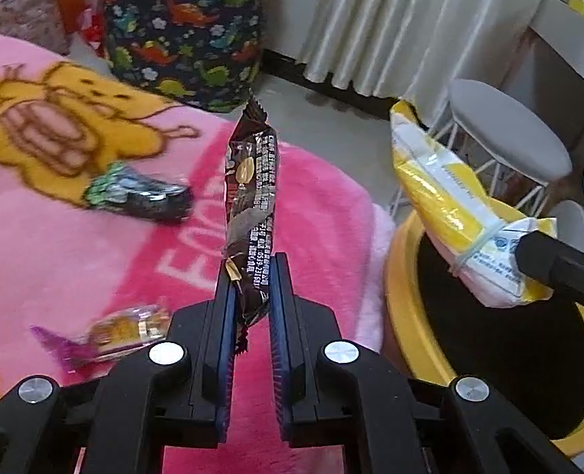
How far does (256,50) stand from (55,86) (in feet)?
3.27

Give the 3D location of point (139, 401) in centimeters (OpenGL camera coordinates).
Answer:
(-2.6, -3.0, -6.7)

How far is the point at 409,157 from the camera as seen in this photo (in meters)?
0.19

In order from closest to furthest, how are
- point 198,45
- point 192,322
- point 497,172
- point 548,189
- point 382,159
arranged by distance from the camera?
point 192,322
point 497,172
point 548,189
point 198,45
point 382,159

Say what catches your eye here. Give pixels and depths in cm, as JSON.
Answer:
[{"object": "brown snack-bar wrapper", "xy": [249, 183], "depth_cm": 12.6}, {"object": "dark green-ended wrapper", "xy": [140, 196], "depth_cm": 28.7}, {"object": "small orange-and-purple candy wrapper", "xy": [112, 333], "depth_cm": 21.8}]

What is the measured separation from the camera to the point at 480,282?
17.7 cm

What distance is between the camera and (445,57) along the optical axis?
4.112 ft

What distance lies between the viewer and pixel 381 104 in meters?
1.51

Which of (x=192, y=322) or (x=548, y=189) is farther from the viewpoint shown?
(x=548, y=189)

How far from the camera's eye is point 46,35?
43.91 inches

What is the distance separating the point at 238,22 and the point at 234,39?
0.177ft

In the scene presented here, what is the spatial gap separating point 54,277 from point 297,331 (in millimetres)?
206

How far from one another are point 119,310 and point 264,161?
163mm

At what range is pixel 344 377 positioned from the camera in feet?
0.26

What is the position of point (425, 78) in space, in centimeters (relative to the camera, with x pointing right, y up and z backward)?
(47.7, 53.3, -133.9)

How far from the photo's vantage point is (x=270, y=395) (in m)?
0.23

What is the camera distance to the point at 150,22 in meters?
1.01

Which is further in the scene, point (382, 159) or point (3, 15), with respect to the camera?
point (382, 159)
